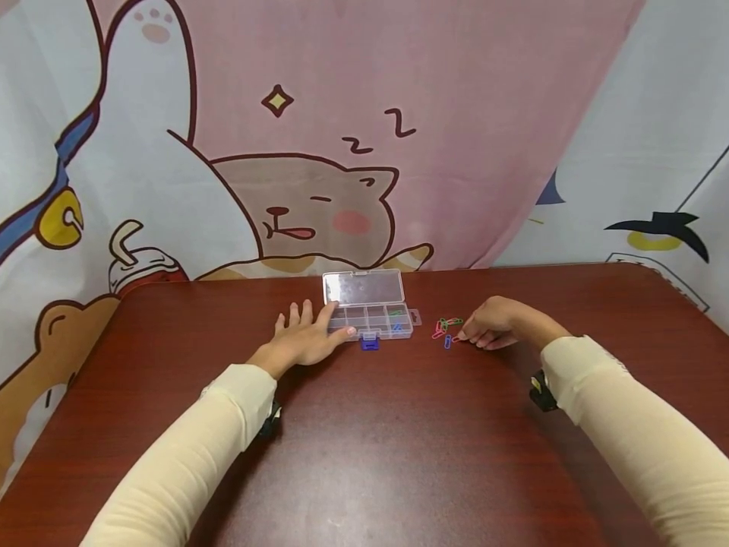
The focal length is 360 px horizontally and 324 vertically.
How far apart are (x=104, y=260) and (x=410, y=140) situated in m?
0.53

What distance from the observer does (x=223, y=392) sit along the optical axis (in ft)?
1.19

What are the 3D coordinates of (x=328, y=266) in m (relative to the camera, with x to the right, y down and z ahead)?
(-0.071, -0.015, 0.693)

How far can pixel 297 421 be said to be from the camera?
46.5 cm

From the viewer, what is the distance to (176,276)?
67.4cm

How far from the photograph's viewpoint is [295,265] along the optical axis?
674 mm

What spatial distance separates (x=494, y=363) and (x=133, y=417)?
51.7 centimetres

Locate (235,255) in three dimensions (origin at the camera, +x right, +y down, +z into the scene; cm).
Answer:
(-24.0, -3.7, 63.9)

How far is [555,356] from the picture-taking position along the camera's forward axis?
0.42 m

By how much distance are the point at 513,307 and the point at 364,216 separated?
0.894 ft

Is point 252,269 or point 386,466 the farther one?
point 252,269

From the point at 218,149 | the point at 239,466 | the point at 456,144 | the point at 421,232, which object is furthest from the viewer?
the point at 421,232

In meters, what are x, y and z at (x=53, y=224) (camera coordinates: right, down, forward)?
(-0.392, -0.069, 0.412)

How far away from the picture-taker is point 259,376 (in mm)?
392

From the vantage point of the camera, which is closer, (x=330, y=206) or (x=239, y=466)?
(x=239, y=466)

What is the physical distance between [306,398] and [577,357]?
0.33m

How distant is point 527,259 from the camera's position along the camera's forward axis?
0.73 meters

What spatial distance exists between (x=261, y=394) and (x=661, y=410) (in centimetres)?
36.9

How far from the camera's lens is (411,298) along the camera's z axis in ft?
2.09

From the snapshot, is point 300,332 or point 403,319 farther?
point 403,319

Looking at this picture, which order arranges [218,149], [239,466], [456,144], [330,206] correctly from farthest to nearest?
[330,206]
[456,144]
[218,149]
[239,466]

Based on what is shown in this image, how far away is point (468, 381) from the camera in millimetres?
534

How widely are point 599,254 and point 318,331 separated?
0.57 meters
